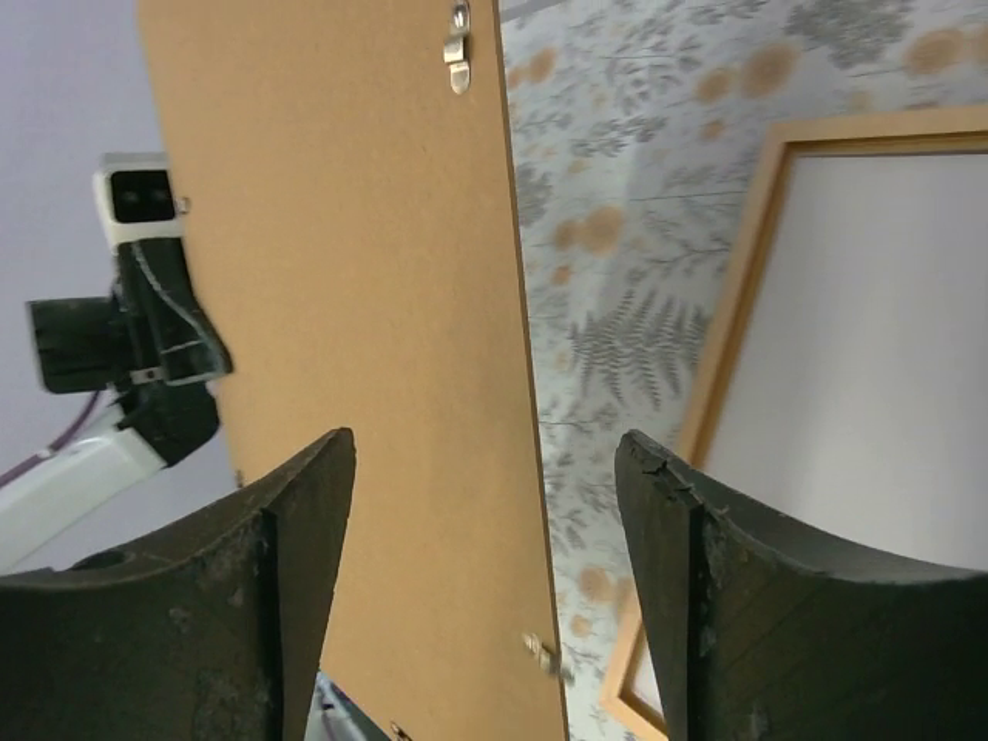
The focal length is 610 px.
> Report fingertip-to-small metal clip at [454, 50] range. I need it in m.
0.106 m
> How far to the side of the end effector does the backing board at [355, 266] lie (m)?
0.048 m to the left
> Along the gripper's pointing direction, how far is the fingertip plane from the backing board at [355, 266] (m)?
0.097 m
